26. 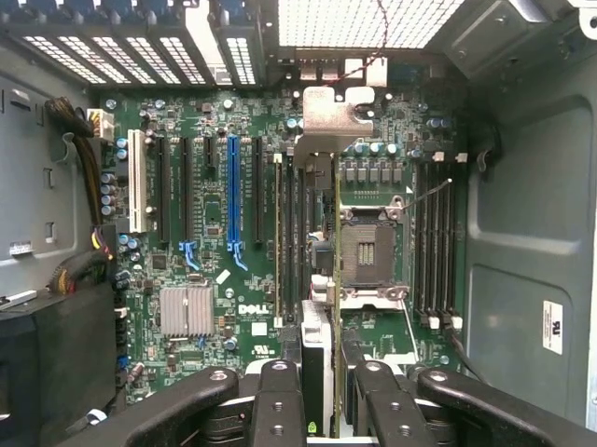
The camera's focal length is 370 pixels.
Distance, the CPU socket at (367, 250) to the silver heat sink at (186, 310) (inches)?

They're about 6.5 inches apart.

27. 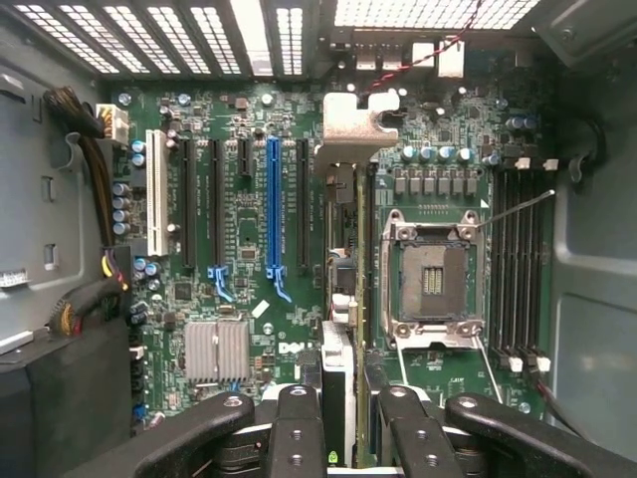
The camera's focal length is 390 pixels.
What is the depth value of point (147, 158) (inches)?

Point (147, 158) sits about 10.3 inches away.

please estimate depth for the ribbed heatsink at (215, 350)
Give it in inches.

It's about 10.9 inches away.

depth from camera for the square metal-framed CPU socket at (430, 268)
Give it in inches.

I'd estimate 11.3 inches.

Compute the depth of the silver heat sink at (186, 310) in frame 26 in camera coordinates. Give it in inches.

It's about 12.4 inches away.

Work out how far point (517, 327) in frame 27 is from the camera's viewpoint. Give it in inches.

That's 11.4 inches.

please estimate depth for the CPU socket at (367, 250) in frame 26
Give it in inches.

12.8 inches, roughly.

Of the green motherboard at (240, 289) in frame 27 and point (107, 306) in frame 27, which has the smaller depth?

Point (107, 306) in frame 27 is the nearer one.

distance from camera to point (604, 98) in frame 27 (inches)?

That's 9.5 inches.

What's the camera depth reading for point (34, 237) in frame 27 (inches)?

Around 8.2 inches.

